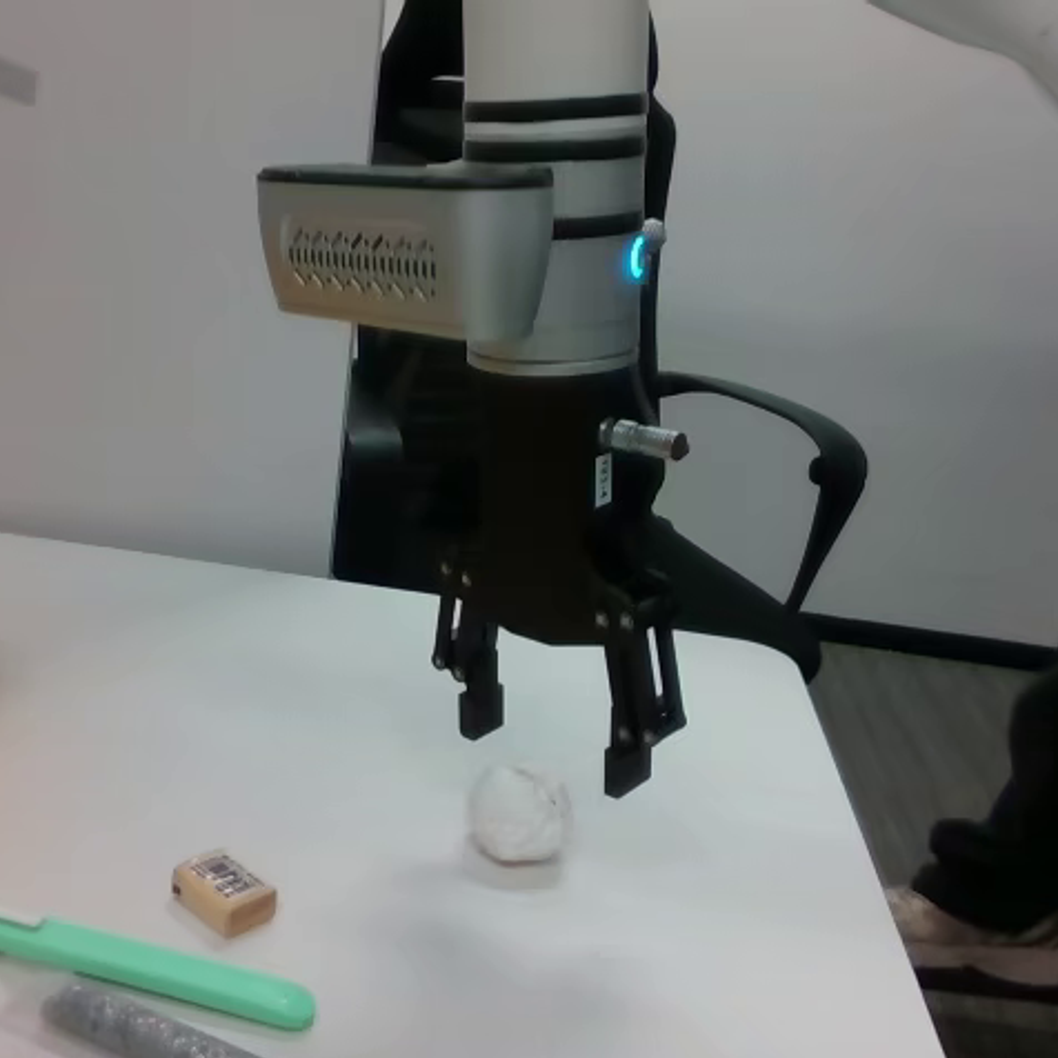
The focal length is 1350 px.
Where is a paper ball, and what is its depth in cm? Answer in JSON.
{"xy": [518, 816], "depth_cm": 52.0}
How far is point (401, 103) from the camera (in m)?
1.778
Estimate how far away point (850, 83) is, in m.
2.388
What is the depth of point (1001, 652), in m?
2.732
